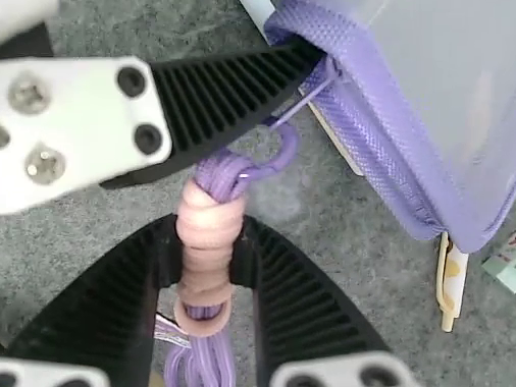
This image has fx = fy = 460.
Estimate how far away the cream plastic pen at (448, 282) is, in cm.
27.3
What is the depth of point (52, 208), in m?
0.240
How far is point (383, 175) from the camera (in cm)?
16.2
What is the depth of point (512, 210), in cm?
26.7
